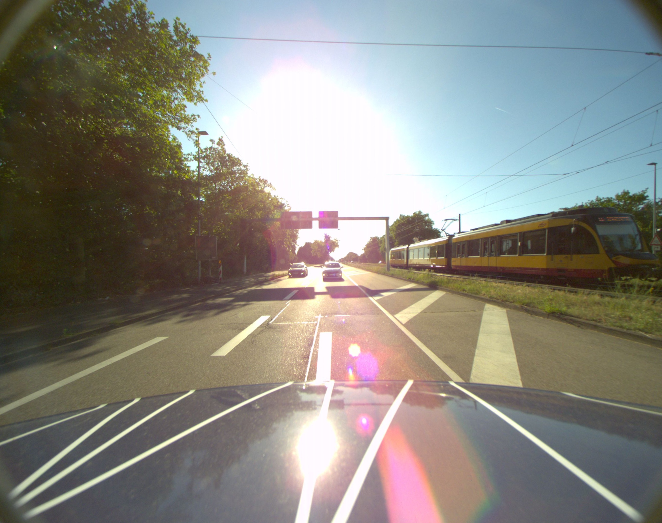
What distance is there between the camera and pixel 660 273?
27.5 ft

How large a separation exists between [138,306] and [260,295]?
4.82 meters

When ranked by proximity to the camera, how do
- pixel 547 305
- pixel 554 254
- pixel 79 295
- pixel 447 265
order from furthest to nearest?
pixel 447 265 > pixel 554 254 > pixel 79 295 > pixel 547 305

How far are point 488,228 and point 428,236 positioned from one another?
61.1m

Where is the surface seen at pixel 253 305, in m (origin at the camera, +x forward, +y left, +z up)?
(9.42, 3.18, -1.67)

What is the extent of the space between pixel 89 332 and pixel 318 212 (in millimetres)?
22331

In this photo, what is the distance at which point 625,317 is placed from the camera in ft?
17.0

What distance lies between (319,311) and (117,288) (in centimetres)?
1024

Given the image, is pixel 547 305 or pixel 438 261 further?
pixel 438 261

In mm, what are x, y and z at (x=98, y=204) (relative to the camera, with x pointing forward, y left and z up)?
(7510, 7549, 1934)

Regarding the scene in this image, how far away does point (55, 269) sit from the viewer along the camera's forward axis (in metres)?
7.74

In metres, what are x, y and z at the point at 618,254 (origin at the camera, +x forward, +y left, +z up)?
(9.20, -11.35, 0.39)

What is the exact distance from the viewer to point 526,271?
1300 cm

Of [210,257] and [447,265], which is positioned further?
[447,265]

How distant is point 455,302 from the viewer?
894 cm

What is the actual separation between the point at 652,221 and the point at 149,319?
18.6 metres

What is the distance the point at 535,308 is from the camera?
6.17 metres

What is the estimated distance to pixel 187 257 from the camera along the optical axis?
16911mm

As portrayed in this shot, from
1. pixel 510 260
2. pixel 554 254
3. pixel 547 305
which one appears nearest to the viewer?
pixel 547 305

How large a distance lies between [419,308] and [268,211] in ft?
81.7

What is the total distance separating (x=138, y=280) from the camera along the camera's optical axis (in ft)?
44.0

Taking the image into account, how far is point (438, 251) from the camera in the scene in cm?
2876

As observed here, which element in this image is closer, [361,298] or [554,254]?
[361,298]
